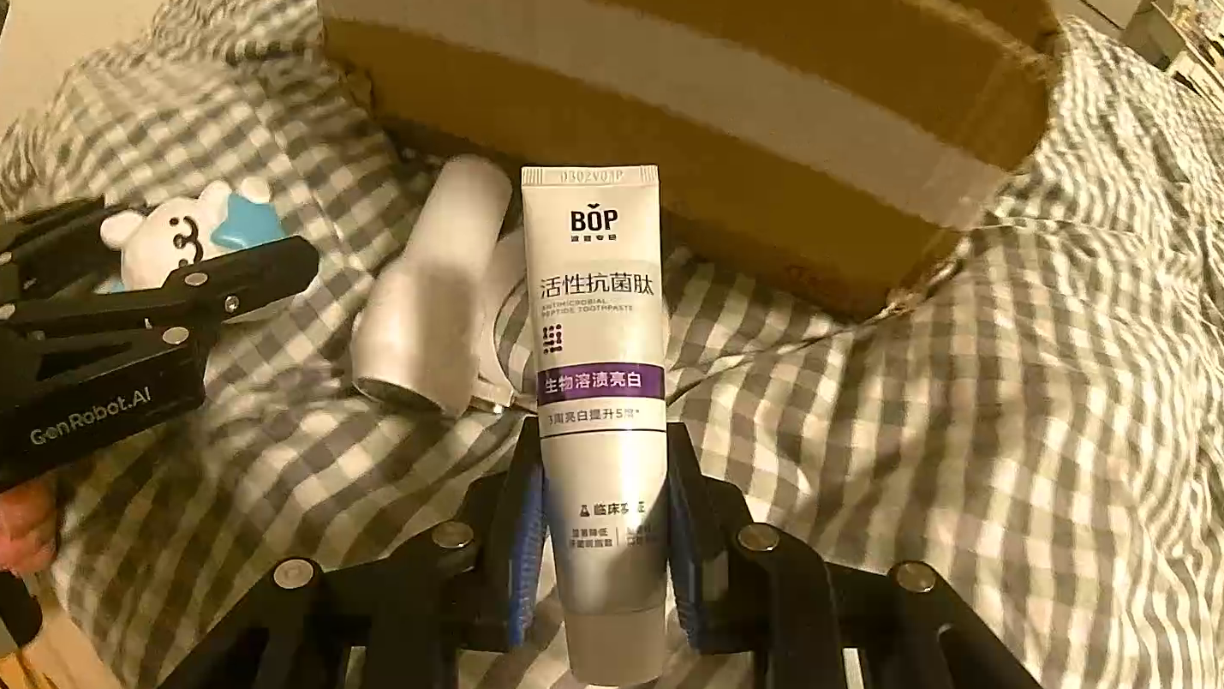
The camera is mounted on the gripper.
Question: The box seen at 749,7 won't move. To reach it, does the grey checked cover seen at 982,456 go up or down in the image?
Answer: Up.

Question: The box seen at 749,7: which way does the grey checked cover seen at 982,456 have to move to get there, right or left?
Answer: Left.

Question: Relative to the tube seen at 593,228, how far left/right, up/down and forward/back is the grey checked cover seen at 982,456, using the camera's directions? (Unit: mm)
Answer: 118 millimeters to the right; 62 millimeters down; 25 millimeters forward.

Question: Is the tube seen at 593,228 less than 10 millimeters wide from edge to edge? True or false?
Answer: False.

